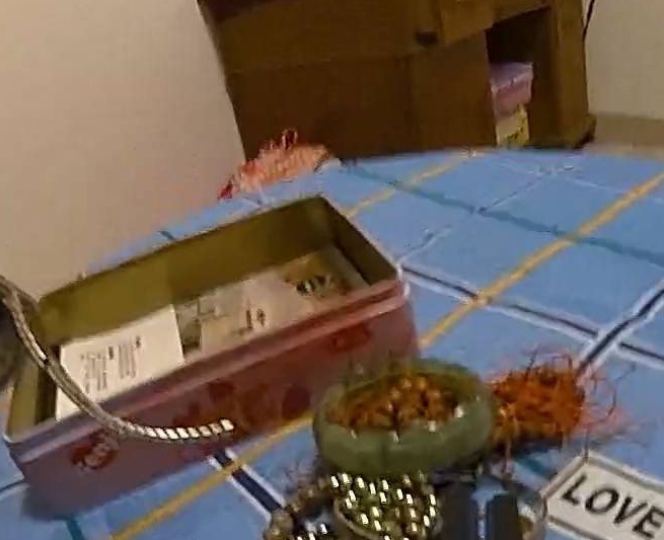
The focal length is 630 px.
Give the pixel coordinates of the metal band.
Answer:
(172, 433)

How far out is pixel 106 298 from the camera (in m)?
0.38

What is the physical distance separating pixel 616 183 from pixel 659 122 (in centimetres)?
194.0

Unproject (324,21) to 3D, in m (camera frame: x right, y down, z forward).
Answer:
(-0.037, -0.546, 1.299)

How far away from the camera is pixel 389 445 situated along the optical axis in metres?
0.20

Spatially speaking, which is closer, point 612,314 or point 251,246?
point 612,314

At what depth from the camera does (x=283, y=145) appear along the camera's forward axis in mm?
1400

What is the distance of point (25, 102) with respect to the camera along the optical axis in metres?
1.16

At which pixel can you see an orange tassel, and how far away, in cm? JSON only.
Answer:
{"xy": [542, 404], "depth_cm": 21.9}

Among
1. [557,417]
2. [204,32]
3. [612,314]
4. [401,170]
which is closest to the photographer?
[557,417]

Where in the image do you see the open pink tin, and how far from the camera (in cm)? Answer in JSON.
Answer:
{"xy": [219, 404], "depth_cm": 26.0}

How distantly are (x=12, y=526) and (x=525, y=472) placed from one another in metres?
0.23

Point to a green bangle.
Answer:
[401,435]

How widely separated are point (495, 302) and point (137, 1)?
1313mm

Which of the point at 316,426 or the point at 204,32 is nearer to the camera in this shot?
the point at 316,426

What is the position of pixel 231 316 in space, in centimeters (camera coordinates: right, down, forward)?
(-6.1, 2.7, 37.3)

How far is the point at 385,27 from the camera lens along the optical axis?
48.16 inches

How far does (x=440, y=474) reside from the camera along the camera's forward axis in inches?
7.66

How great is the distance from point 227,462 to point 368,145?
3.945 feet

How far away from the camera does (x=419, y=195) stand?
45.5 centimetres

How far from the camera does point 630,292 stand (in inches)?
11.27
